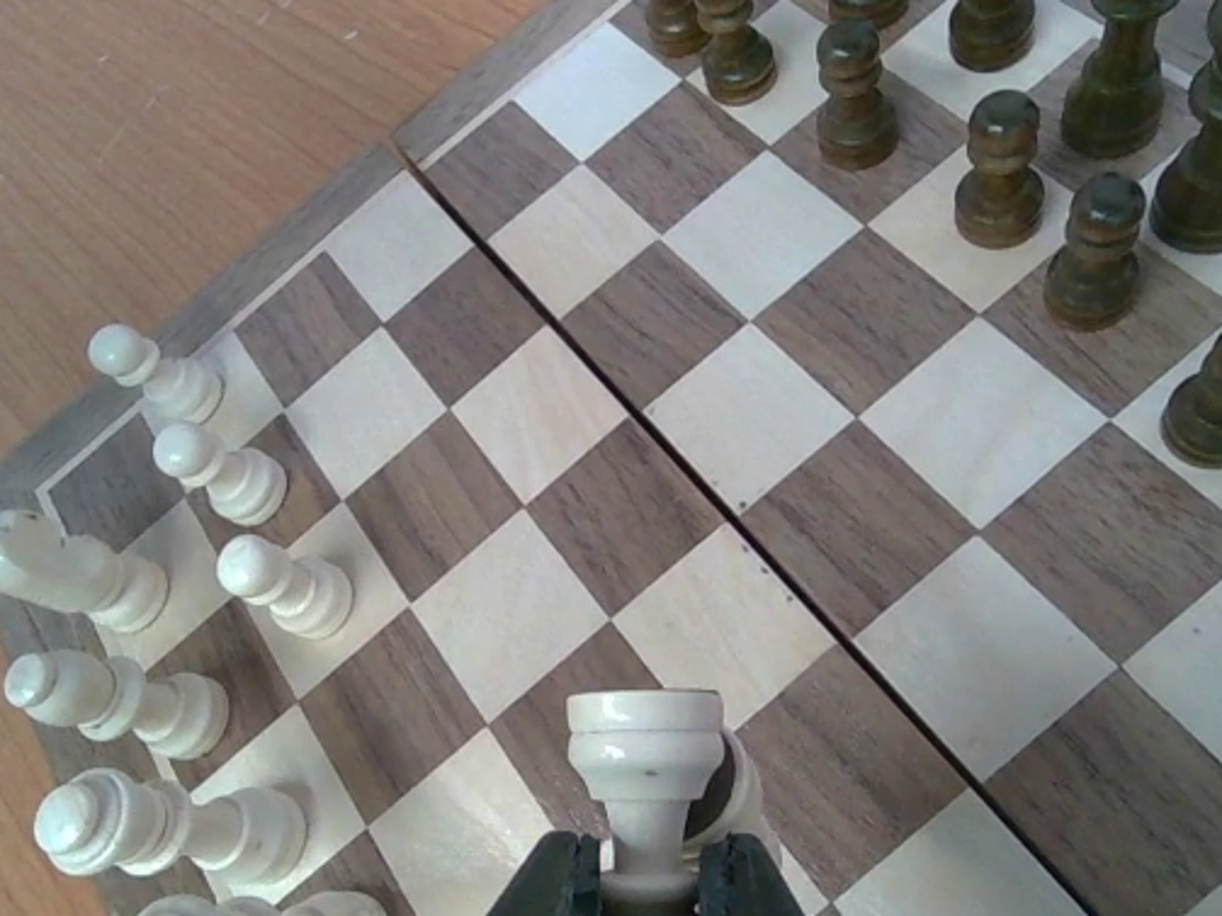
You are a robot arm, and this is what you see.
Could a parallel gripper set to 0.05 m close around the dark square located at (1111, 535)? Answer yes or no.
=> yes
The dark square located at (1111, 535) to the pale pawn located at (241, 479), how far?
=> 0.166 m
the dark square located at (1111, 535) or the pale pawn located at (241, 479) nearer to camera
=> the dark square
